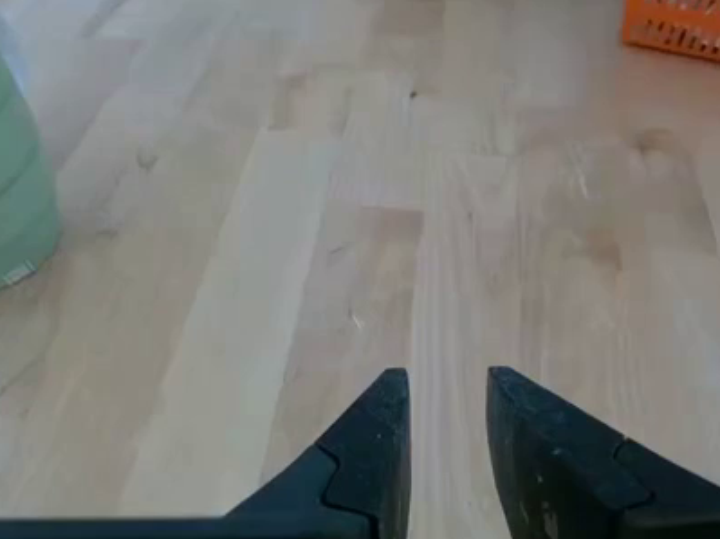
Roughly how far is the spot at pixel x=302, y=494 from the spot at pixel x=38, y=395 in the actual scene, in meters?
roughly 0.207 m
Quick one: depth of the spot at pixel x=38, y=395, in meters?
roughly 0.230 m
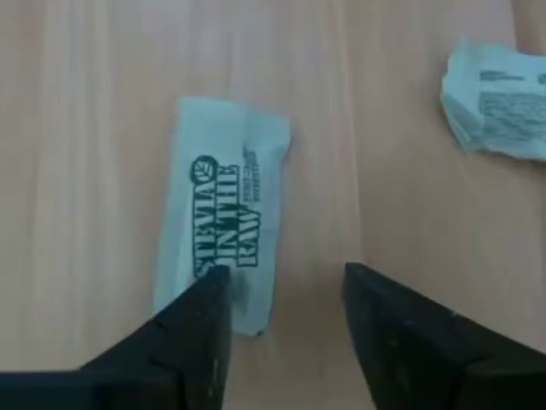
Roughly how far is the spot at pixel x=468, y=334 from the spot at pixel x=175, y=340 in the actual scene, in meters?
roughly 0.048 m
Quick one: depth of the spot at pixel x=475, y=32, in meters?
roughly 0.118 m
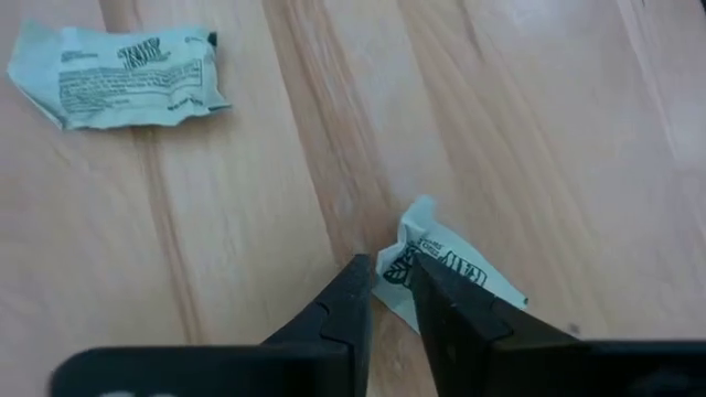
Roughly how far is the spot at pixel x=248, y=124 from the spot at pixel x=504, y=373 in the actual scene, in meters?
roughly 0.093 m
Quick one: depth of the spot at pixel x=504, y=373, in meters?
roughly 0.053 m
